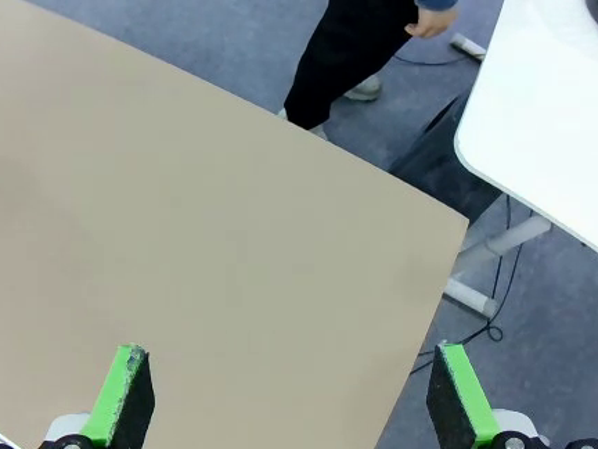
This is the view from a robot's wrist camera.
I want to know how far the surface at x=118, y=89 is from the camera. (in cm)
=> 72 centimetres.
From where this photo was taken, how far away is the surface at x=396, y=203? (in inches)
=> 29 inches.
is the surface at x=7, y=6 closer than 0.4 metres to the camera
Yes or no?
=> No.
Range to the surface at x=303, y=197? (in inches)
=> 28 inches.
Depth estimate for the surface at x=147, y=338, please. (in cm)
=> 62 centimetres.
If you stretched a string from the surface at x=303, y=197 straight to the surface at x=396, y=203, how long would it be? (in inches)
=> 6 inches.
